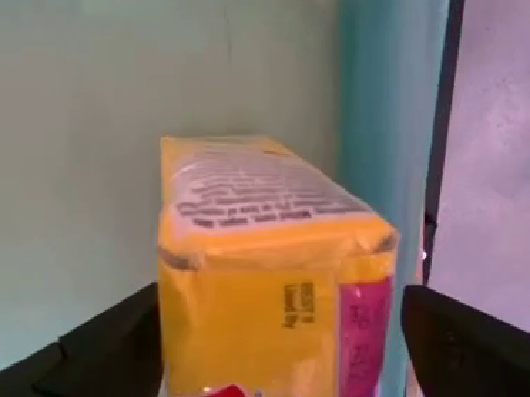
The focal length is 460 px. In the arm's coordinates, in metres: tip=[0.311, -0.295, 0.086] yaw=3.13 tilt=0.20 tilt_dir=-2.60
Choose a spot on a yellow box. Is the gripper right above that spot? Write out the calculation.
Yellow box: pixel (271, 308)
Spot straight below the gripper: (291, 305)
Error right in the picture ≈ -0.012 m
Error up in the picture ≈ 0.014 m
Picture right, in the arm's axes = (cos(yaw), sin(yaw)) = (cos(3.13), sin(3.13)) = (-1.000, 0.012)
Picture up, in the arm's axes = (-sin(yaw), cos(yaw)) = (-0.012, -1.000)
Move = error right × picture right + error up × picture up = -0.012 × (-1.000, 0.012) + 0.014 × (-0.012, -1.000) = (0.012, -0.014) m
New position = tip + move = (0.311, -0.295) + (0.012, -0.014) = (0.323, -0.309) m
Distance to move = √(0.012² + (-0.014)²) = 0.018 m
Lined up (within 0.02 m)? 0.018 < 0.02, so yes
